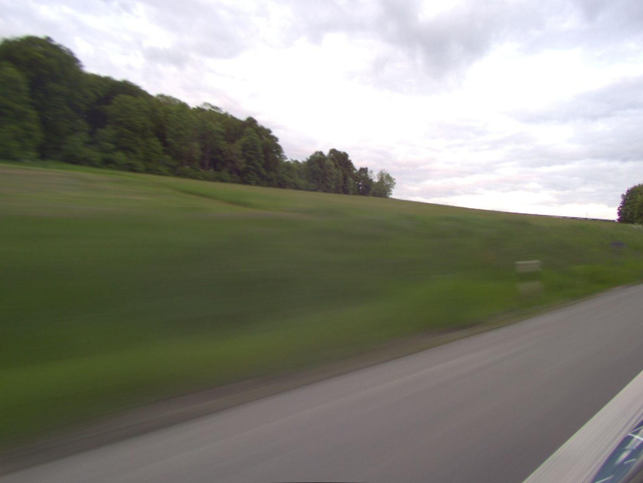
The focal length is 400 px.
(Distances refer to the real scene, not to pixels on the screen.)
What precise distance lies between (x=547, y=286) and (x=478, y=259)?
193 centimetres

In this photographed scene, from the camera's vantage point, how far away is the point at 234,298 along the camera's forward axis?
21.5 feet

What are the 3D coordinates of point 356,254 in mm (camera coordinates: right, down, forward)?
(869, 302, 9858)

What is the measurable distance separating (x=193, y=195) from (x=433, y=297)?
21.1 meters

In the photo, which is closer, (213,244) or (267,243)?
(213,244)

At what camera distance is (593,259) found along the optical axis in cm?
1592

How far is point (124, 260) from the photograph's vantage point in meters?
6.29

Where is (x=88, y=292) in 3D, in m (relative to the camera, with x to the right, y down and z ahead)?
(-3.12, 0.65, 5.33)

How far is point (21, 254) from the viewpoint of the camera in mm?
5629

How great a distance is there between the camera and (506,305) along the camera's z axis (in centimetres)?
827

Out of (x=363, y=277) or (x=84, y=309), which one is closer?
(x=84, y=309)

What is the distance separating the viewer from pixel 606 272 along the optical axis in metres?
13.7

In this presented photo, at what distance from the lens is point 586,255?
18.4 metres

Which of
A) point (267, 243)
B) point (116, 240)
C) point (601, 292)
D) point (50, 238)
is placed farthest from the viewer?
point (601, 292)

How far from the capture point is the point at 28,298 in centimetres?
501

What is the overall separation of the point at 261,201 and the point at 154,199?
5619 mm

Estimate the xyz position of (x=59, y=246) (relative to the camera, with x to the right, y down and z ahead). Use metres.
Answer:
(-4.05, 0.07, 6.15)

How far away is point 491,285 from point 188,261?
6414 mm

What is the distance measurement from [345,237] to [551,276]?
663cm

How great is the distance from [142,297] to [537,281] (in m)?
9.86

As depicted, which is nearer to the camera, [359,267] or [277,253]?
[277,253]

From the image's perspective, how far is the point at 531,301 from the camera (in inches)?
345

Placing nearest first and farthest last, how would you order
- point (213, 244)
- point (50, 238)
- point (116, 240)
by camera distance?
point (50, 238) → point (116, 240) → point (213, 244)
